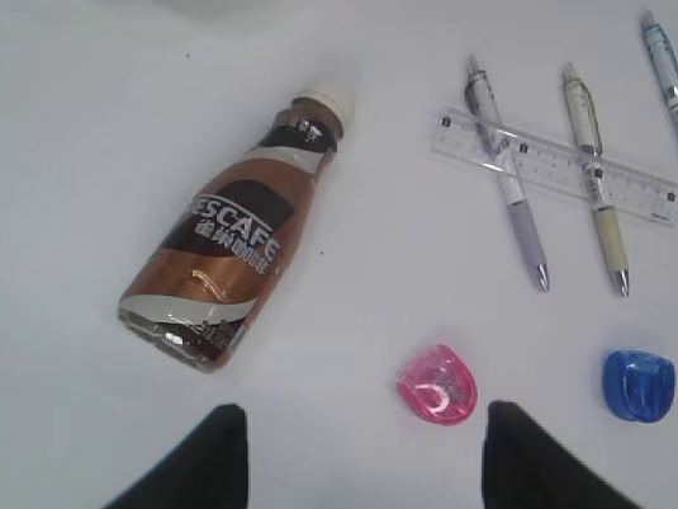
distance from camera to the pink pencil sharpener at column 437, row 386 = 34 centimeters
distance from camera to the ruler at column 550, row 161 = 38 centimeters
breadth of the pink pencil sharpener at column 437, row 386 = 4 centimeters
